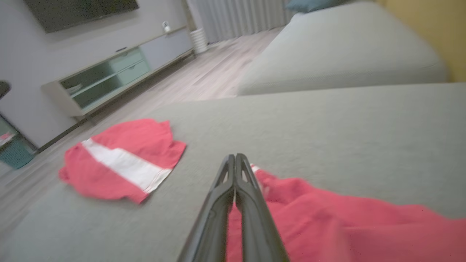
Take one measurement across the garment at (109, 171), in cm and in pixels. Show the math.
Actual span: about 18.8 cm
Opposite edges: (75, 189), (174, 140)
Span in the image = sqrt((174 - 75)^2 + (189 - 140)^2) = 110 px
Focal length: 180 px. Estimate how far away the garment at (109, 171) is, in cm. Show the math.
Depth = focal length * actual span / span in the image = 180 * 18.8 / 110 = 30.8 cm
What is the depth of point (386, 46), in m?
0.465
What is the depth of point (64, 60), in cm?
174.4
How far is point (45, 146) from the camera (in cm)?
166.7
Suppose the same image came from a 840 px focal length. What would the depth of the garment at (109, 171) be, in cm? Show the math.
Depth = focal length * actual span / span in the image = 840 * 18.8 / 110 = 143.6 cm
